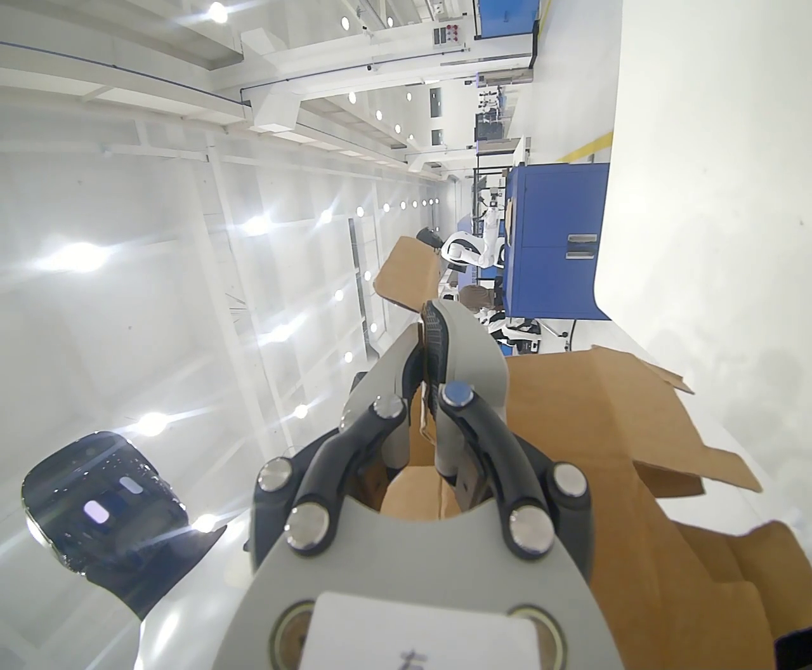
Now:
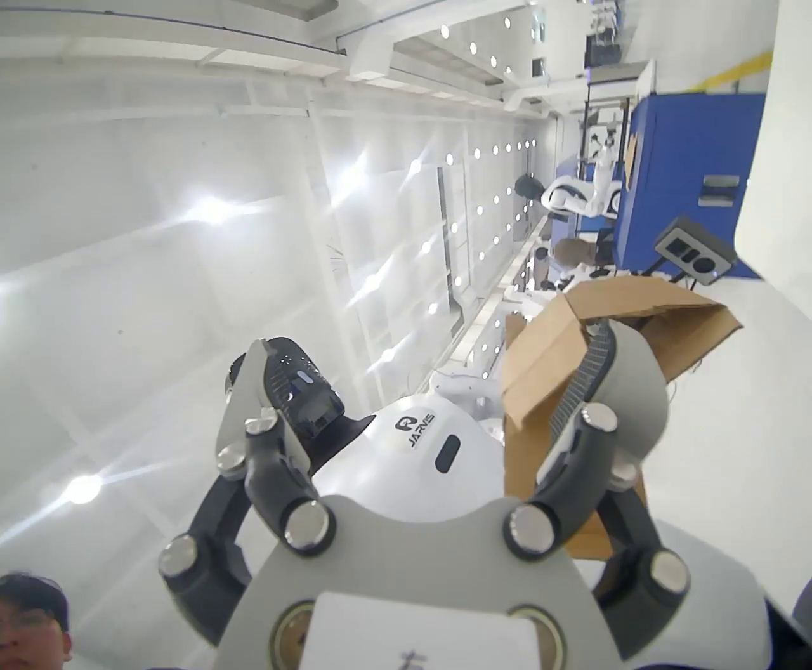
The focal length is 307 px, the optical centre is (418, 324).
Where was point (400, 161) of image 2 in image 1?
[310, 211]
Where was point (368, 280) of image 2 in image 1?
[275, 331]
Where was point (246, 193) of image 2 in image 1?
[129, 238]
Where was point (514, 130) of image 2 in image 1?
[419, 189]
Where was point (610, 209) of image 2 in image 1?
[500, 261]
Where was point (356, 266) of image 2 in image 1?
[262, 317]
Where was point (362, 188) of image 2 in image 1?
[268, 235]
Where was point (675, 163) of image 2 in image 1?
[543, 223]
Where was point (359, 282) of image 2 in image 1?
[265, 333]
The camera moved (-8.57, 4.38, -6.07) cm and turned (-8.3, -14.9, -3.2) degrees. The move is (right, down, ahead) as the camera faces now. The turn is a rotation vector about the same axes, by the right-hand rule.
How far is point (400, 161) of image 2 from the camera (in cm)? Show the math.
Match in image 1: (310, 211)
Lens distortion: small
Corrected for the turn = (310, 211) rotated by (8.3, 14.9, 3.2) degrees = (398, 161)
Parallax in x = 398 − 400 = -2 px, too small to triangulate
Depth ≈ 513.8 cm
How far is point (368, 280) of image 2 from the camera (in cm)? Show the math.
Match in image 1: (275, 331)
Lens distortion: small
Corrected for the turn = (275, 331) rotated by (8.3, 14.9, 3.2) degrees = (364, 282)
Parallax in x = 364 − 368 = -4 px, too small to triangulate
Depth ≈ 481.8 cm
